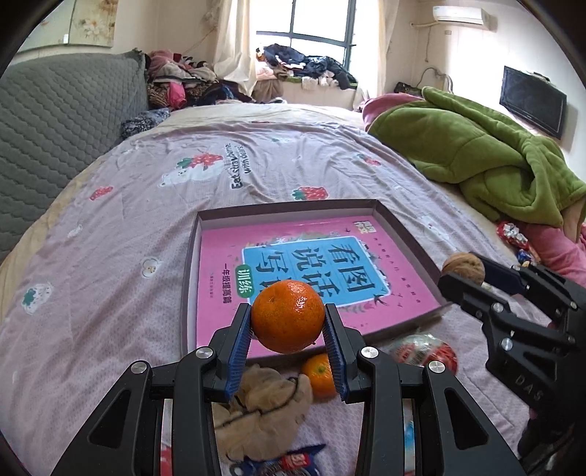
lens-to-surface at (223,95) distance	148.8 cm
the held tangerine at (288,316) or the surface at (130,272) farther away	the surface at (130,272)
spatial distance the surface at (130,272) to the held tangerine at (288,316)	25.2 cm
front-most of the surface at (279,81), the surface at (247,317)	the surface at (247,317)
